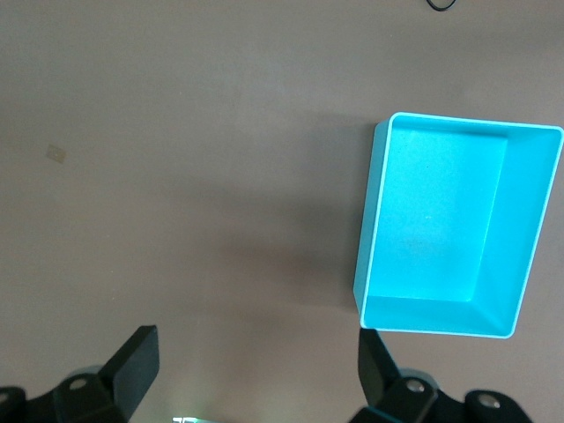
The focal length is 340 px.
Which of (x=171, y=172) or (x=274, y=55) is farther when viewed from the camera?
(x=171, y=172)

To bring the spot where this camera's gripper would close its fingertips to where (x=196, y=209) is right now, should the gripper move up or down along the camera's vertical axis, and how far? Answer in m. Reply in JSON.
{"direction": "up", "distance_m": 0.066}

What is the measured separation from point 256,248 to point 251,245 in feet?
0.036

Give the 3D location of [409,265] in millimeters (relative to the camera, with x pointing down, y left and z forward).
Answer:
(92, -217, 591)

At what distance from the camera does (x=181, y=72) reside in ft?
1.727

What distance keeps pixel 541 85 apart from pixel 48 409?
69.5 cm

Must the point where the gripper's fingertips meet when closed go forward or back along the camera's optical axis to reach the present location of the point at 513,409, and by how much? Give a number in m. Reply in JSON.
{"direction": "back", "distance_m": 0.070}

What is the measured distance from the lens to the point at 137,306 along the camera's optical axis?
0.606 metres

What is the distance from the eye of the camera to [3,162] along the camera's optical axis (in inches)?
21.74

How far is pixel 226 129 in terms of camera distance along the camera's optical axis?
545 mm

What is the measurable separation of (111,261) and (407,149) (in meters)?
0.535

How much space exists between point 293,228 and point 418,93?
294mm

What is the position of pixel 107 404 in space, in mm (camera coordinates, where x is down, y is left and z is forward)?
(56, 52, 99)

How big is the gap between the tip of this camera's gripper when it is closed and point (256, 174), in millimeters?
416

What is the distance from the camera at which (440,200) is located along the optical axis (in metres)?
0.569

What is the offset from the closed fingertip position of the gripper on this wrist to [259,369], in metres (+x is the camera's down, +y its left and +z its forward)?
(0.233, 0.035, 0.471)

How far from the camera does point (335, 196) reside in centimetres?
56.8

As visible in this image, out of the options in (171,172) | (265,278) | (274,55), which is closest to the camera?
(274,55)

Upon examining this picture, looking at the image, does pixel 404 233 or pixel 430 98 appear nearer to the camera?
pixel 430 98

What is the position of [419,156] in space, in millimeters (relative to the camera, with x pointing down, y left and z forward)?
(-92, -220, 554)

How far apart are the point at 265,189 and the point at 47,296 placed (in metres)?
0.436

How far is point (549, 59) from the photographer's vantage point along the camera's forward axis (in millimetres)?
527

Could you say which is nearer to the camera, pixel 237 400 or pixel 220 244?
pixel 220 244

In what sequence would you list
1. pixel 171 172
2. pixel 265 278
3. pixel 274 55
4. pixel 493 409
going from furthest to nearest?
pixel 265 278
pixel 171 172
pixel 274 55
pixel 493 409

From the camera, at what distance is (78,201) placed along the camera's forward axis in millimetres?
567

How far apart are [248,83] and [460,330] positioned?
1.640 feet

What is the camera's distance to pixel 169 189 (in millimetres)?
564
